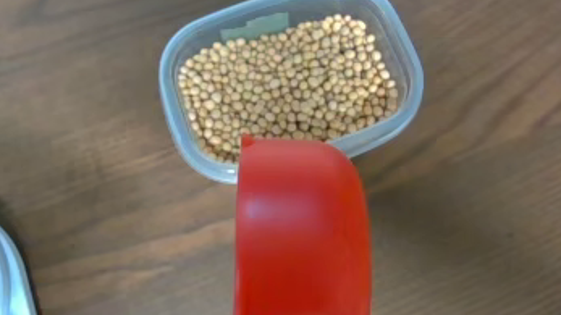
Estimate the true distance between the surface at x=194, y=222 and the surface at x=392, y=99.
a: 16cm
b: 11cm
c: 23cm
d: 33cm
a

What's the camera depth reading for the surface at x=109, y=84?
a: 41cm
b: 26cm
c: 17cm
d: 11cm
a

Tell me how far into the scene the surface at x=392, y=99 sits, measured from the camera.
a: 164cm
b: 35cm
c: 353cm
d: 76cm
b

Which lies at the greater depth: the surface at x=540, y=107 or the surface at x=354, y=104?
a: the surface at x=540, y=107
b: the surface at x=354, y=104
a

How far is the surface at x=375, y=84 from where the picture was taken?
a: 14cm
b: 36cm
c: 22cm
b

